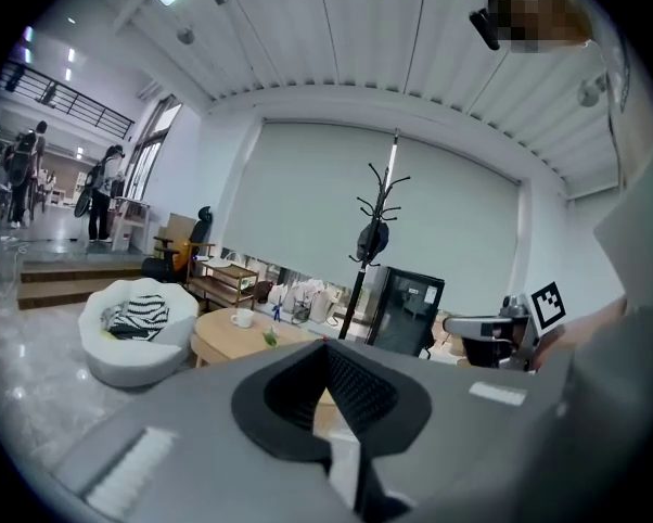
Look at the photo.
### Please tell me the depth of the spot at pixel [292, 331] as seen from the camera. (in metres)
Roughly 1.06 metres.

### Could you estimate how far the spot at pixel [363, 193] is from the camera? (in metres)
Roughly 1.58 metres.

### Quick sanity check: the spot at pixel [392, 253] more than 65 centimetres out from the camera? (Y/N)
Y.

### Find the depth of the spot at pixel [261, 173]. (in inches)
Roughly 70 inches.

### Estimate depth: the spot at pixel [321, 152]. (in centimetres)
Roughly 166 centimetres.

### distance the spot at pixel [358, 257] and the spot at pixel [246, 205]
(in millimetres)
Roughly 1495 millimetres.

